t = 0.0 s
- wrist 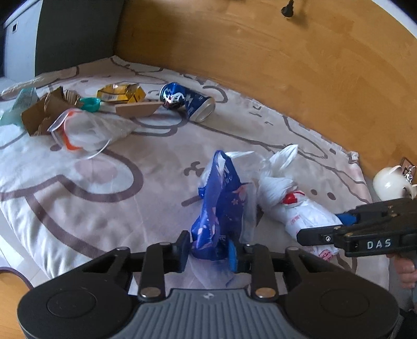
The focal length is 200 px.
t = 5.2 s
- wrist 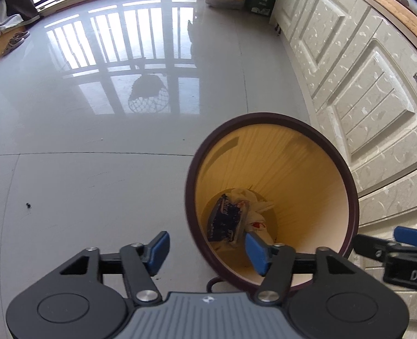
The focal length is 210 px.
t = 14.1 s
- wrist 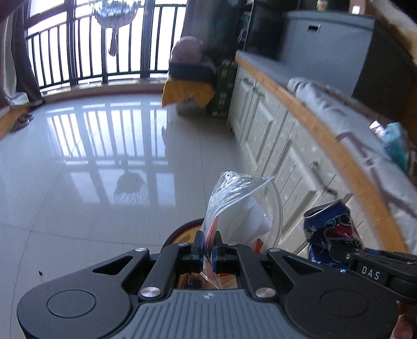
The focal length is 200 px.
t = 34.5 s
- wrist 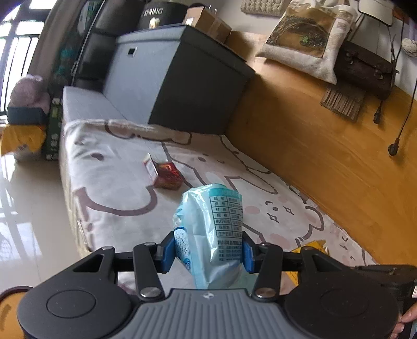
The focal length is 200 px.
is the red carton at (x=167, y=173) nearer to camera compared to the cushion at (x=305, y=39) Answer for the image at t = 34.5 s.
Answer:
Yes
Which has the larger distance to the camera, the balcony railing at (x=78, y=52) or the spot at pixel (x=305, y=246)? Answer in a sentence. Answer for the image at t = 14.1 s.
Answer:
The balcony railing at (x=78, y=52) sits farther back.
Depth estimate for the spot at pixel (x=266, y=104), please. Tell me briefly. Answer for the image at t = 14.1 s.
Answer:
Somewhere near 70.5 cm.
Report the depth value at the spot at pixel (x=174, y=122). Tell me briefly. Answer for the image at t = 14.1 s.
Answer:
Roughly 131.4 cm.
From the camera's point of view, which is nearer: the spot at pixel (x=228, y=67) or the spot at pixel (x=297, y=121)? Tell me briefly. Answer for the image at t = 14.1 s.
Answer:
the spot at pixel (x=297, y=121)
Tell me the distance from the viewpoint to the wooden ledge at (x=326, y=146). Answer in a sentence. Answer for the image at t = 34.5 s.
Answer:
The depth is 54.7 cm.
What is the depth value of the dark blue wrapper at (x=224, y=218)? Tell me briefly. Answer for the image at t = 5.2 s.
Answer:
Close to 45.2 cm.
